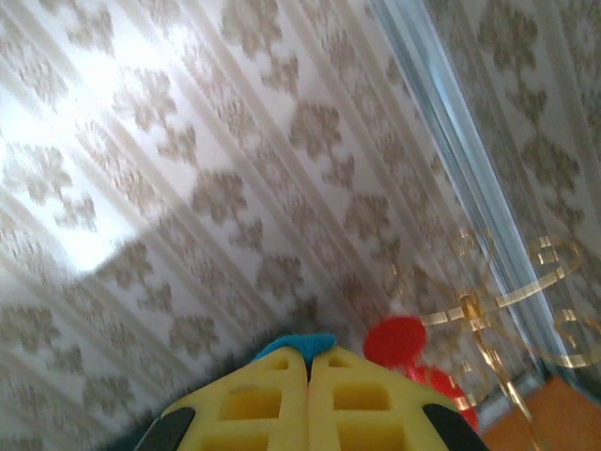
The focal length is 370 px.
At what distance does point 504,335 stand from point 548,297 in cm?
11.2

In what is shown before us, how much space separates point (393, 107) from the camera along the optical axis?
1.484 feet

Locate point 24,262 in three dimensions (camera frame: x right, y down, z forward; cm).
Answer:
(-31.9, 4.3, 41.5)

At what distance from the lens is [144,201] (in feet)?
1.391

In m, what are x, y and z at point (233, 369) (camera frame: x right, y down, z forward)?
(-0.099, 0.205, 0.519)

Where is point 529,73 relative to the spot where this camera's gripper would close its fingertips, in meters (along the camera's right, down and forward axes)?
(0.198, -0.169, 0.227)

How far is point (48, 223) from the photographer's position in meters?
0.408

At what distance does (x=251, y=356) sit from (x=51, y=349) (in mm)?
252

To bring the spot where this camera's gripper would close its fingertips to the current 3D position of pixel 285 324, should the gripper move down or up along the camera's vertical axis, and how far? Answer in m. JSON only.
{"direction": "down", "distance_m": 0.104}

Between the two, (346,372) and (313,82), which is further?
(313,82)

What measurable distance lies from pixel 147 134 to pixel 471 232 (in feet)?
1.478

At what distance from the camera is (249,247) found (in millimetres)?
468

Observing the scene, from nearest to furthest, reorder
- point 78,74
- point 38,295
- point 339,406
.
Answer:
point 339,406
point 78,74
point 38,295

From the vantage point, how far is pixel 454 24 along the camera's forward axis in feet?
1.193

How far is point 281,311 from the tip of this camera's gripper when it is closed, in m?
0.423

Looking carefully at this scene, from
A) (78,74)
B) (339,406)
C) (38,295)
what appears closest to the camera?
(339,406)

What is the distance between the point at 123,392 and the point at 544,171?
0.582 meters

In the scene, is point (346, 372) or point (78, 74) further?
point (78, 74)

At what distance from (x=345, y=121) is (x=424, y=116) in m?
0.104

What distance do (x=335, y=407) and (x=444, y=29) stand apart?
0.419 meters

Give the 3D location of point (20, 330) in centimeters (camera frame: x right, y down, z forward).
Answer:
(-34.2, 12.7, 43.7)

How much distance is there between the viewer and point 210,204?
17.37 inches

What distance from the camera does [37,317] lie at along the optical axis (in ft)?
1.432

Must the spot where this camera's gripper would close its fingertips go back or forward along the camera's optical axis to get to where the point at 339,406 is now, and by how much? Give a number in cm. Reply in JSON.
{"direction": "back", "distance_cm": 2.3}

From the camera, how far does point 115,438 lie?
1.676ft

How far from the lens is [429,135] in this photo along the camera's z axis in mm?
474

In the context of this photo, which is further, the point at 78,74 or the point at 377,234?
the point at 377,234
